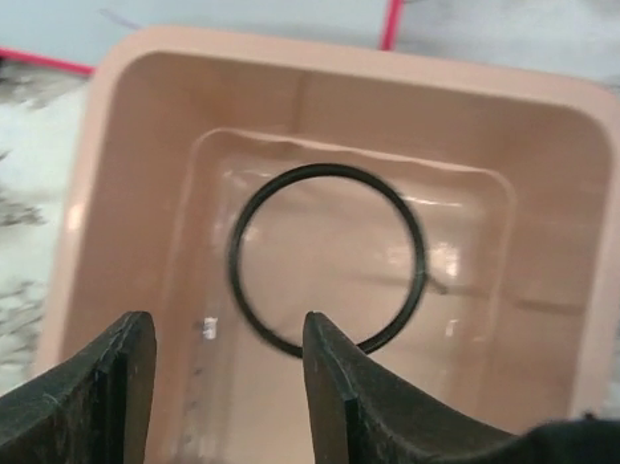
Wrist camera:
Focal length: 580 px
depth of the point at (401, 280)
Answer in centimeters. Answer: About 35.7 centimeters.
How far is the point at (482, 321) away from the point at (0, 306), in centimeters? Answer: About 31.5 centimeters apart.
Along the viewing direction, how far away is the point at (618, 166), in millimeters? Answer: Maybe 216 millimeters.
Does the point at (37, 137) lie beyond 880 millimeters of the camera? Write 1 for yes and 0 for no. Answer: 0
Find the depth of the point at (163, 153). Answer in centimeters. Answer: Roughly 28.9 centimeters.
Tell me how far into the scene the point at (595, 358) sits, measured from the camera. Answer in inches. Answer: 8.4 inches.
